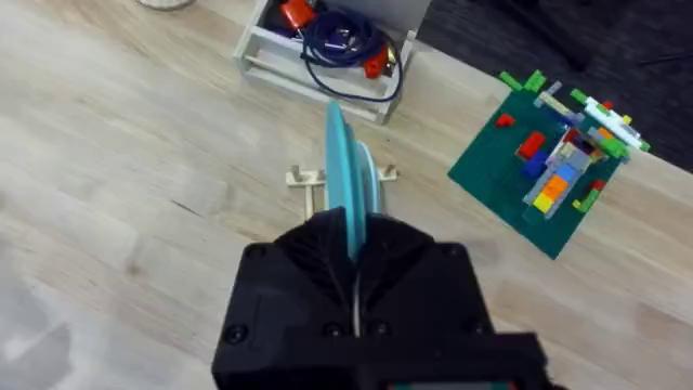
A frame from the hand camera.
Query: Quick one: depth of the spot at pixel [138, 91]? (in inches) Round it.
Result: Its depth is about 18 in.
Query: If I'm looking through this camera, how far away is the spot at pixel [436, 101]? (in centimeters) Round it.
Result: That's 49 cm.
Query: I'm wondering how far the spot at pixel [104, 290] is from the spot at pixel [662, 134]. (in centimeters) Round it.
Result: I get 185 cm.
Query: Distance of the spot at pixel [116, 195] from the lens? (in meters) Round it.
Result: That's 0.44 m.
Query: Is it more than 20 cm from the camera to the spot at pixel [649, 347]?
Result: yes
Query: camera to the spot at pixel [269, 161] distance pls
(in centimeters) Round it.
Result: Depth: 46 cm.
